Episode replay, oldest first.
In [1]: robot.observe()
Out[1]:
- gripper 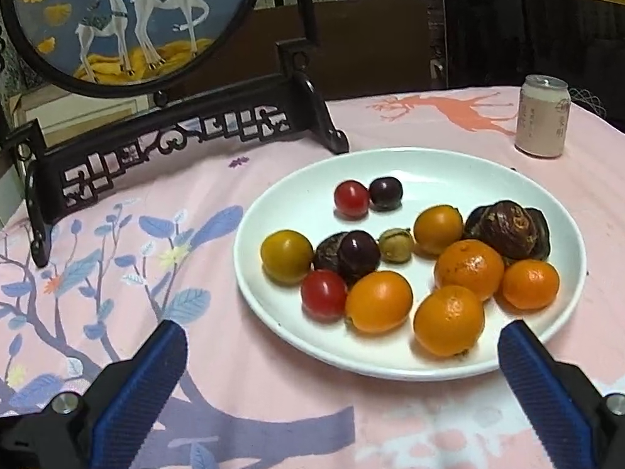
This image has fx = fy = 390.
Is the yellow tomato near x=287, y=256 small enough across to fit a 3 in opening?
yes
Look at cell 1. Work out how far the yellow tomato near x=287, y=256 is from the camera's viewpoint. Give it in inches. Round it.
10 in
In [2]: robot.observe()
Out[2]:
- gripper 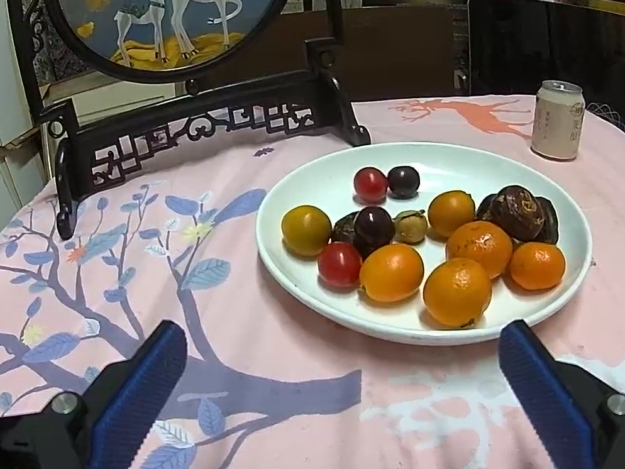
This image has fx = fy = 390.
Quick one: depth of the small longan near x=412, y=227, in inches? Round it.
11 in
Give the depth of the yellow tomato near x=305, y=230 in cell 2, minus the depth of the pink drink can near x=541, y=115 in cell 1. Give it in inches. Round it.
-5 in
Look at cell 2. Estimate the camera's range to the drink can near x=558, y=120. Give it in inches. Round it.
16 in
